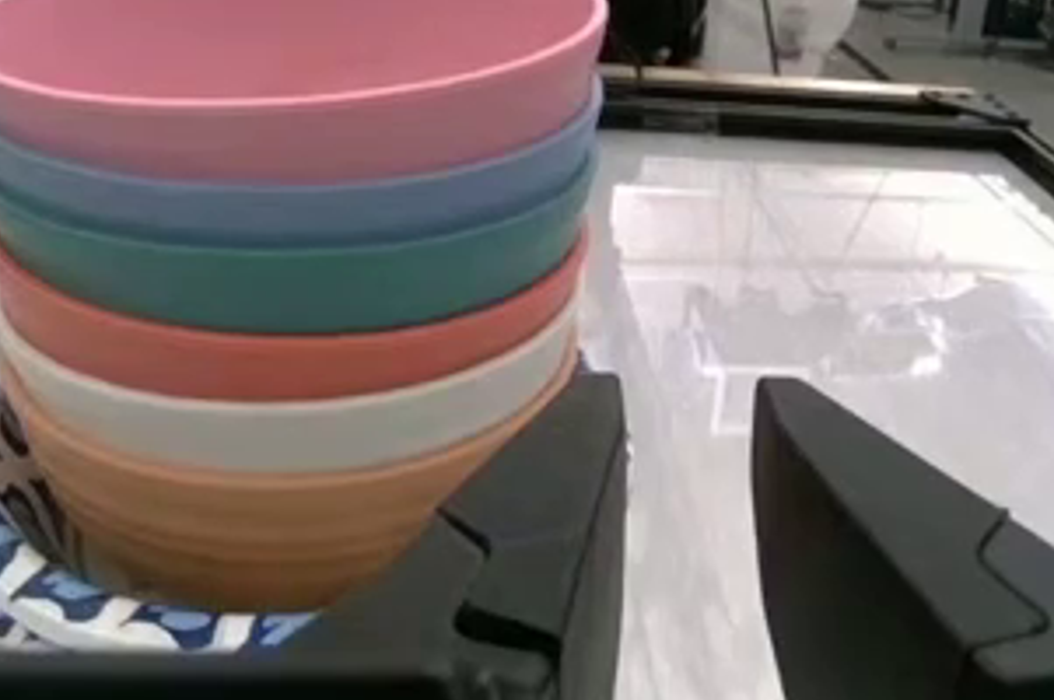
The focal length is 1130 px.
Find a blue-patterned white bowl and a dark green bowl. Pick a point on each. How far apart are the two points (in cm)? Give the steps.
Blue-patterned white bowl: at (36, 589), depth ≈ 24.5 cm
Dark green bowl: at (400, 281), depth ≈ 23.3 cm
Offset in the image plane ≈ 10.6 cm
Depth offset = 24.5 − 23.3 = 1.2 cm
Straight-line distance = √(offset in the image plane² + depth offset²) = √(10.6² + 1.2²) = 10.7 cm
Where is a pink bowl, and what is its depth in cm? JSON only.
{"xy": [285, 57], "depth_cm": 33.7}
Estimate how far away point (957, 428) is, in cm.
48.6
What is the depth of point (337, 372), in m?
0.236
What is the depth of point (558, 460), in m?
0.084
